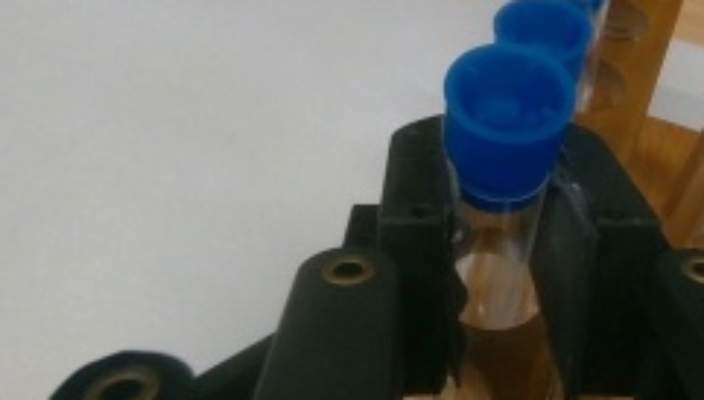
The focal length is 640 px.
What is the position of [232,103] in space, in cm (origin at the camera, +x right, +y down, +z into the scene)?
(-5.1, -4.2, 27.9)

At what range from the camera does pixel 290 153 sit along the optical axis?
0.258 meters

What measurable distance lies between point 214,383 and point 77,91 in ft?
0.843

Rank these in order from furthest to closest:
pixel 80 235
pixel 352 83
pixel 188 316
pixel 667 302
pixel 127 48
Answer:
pixel 127 48 > pixel 352 83 > pixel 80 235 > pixel 188 316 > pixel 667 302

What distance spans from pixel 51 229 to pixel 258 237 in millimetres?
76

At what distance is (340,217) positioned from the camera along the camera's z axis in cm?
23.6

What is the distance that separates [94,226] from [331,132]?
9.4cm

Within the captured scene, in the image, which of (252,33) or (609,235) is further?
(252,33)

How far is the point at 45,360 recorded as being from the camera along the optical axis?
0.212 meters

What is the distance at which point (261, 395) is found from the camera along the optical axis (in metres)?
0.056

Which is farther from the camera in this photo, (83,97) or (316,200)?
(83,97)

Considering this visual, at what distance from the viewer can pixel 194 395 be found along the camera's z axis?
6.2cm

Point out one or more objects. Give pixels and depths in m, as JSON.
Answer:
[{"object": "wooden rack", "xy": [649, 10], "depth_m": 0.165}]

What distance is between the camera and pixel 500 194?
79 millimetres

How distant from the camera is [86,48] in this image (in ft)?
1.022

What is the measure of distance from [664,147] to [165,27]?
237 mm

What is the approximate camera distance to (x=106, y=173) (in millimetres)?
260

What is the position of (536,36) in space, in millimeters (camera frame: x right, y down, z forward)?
(26, -23, 85)
